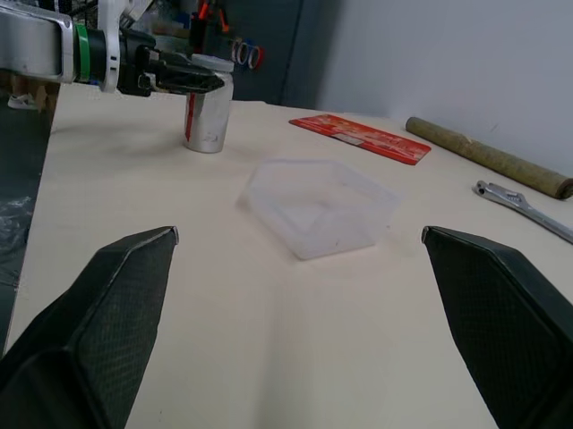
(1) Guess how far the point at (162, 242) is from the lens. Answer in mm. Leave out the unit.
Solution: 90
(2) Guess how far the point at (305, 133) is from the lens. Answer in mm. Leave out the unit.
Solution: 660
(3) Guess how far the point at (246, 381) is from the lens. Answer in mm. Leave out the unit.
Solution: 175
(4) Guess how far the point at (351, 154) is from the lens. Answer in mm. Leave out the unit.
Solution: 598
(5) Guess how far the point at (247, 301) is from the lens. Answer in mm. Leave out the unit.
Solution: 226
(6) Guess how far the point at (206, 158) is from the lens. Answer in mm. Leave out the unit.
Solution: 429
